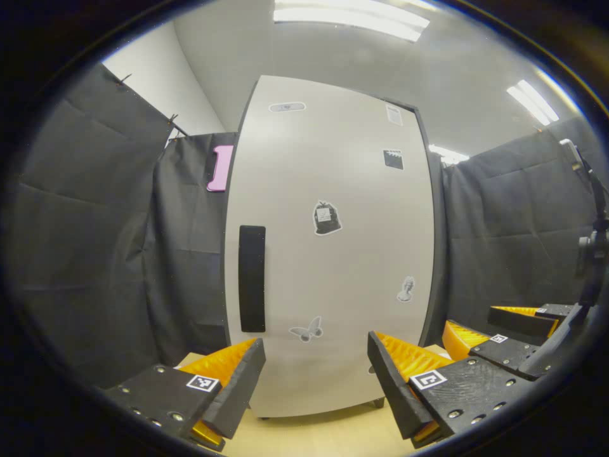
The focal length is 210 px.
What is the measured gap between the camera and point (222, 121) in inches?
94.50

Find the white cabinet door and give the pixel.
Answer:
(333, 254)

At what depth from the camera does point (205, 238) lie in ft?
2.87

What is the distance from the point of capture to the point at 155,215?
835 millimetres

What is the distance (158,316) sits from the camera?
71.5 cm

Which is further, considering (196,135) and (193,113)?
(193,113)

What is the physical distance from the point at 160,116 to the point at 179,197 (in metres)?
0.65

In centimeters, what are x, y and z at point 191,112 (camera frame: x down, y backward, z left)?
(-148.5, -165.2, 127.5)

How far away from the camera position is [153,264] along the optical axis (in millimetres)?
770

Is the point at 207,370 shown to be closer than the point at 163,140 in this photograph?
Yes

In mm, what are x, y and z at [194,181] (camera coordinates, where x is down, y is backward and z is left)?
(-281, -936, 582)

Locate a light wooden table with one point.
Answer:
[314, 434]

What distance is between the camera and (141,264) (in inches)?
29.08

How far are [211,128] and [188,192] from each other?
1956mm

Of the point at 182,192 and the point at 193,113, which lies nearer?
the point at 182,192

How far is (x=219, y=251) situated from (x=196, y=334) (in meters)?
0.49

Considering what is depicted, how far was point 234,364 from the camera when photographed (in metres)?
0.10

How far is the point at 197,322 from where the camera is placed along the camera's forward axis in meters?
0.77

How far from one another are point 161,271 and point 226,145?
842 mm
